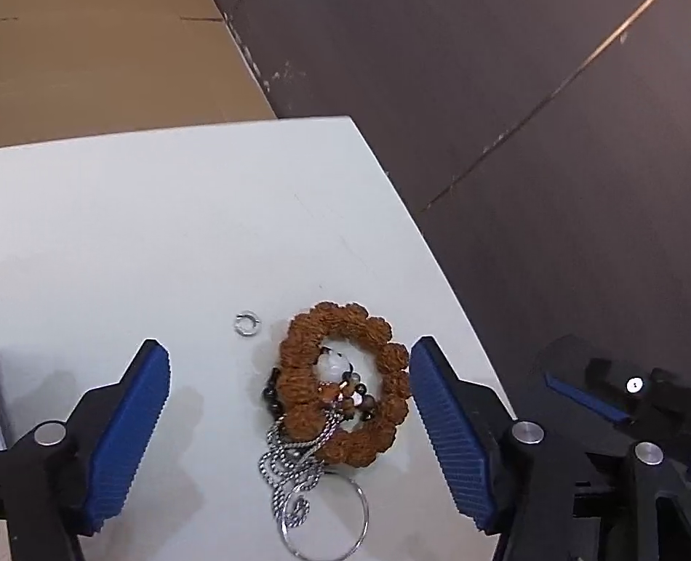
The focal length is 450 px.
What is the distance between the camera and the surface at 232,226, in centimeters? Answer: 25.2
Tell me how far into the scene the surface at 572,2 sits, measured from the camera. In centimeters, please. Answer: 47.6
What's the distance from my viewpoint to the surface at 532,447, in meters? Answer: 0.077
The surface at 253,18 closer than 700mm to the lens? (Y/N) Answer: N
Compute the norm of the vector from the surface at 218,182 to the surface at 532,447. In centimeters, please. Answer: 23.3
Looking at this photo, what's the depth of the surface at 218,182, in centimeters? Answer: 25.8
